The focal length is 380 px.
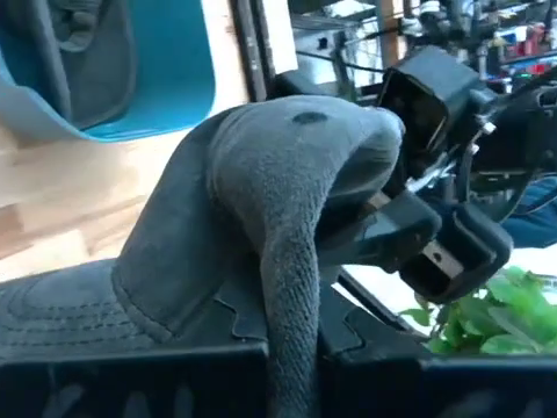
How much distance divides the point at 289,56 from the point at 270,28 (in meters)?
0.075

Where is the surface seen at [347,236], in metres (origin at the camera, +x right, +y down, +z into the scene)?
(0.038, 0.015, 0.215)

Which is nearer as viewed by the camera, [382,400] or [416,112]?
[382,400]

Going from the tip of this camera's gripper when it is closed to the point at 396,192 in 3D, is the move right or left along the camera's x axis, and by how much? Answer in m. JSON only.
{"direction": "right", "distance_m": 0.074}

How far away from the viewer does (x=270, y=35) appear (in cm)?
66.9

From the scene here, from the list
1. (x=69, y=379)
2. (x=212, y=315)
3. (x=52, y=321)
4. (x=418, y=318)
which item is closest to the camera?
(x=69, y=379)

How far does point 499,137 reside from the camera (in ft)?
0.864

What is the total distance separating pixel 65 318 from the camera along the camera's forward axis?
0.106m

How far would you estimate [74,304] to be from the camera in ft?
0.358

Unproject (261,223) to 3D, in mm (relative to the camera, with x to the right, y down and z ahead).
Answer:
(-4, 4, 92)

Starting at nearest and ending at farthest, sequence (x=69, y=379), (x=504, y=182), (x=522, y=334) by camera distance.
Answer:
(x=69, y=379) → (x=504, y=182) → (x=522, y=334)

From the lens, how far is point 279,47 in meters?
0.695

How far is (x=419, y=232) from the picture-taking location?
0.228 meters

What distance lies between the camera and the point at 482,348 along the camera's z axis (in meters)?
0.389

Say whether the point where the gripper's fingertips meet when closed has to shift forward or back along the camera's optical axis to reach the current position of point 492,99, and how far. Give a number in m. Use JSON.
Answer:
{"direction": "forward", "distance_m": 0.127}

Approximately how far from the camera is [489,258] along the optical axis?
0.220 metres

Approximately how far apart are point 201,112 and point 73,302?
0.300 metres

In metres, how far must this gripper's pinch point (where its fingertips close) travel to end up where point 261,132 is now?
0.043

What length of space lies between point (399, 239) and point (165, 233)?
157 millimetres

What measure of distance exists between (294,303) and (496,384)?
0.129 feet

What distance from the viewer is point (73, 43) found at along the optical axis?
1.152 ft

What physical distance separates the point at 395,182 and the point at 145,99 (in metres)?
0.297

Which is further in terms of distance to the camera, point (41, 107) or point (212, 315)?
point (41, 107)

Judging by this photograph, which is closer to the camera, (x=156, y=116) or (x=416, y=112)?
(x=416, y=112)

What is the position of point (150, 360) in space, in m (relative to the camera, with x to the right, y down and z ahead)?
(-0.012, 0.014, 0.034)

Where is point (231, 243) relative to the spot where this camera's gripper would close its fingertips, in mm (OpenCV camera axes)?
(-16, -10, 2)

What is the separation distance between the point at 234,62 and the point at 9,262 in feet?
1.417
